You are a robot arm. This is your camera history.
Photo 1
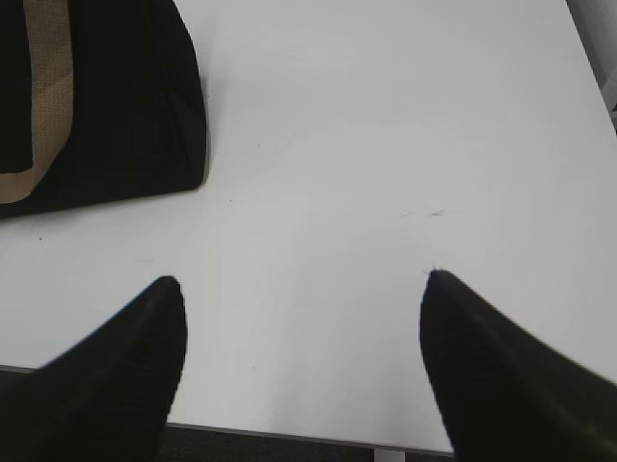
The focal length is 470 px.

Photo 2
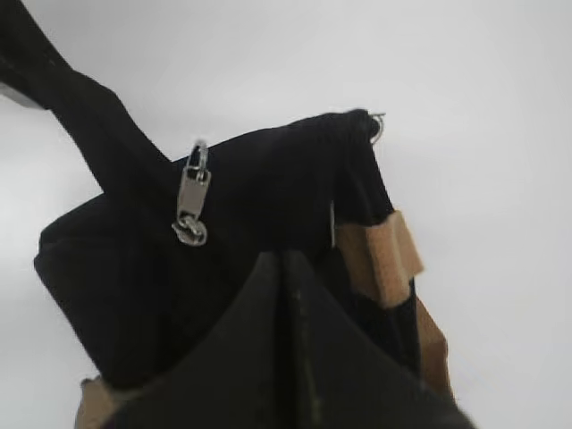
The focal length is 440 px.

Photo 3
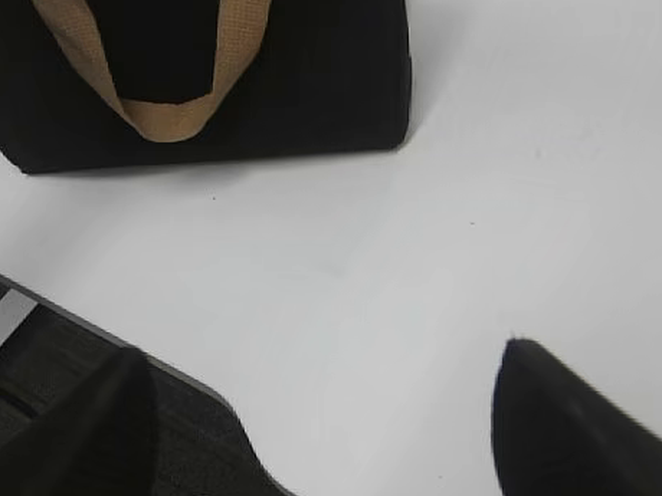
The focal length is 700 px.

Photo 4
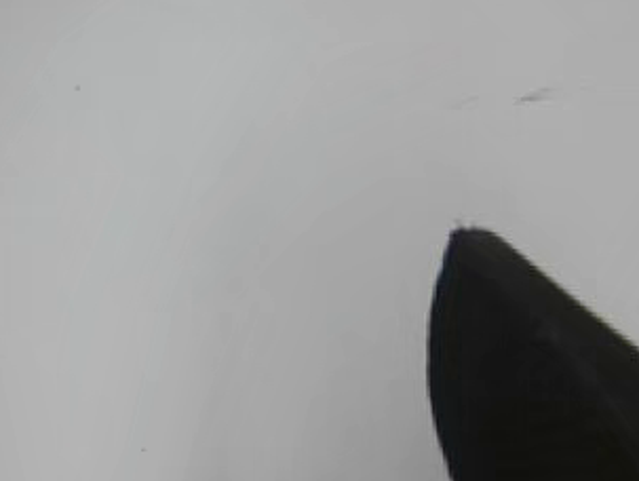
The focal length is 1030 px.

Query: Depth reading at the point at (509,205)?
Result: Looks like 36.9 cm.
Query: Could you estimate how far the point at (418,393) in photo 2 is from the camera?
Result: It's 6.2 cm away.
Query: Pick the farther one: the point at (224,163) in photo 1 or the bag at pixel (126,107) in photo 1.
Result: The point at (224,163) in photo 1 sits farther back.
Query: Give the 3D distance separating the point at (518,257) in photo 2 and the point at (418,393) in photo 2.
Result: Estimated: 35.0 cm.
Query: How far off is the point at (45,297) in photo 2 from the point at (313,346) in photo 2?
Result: About 24.3 cm, straight-line.
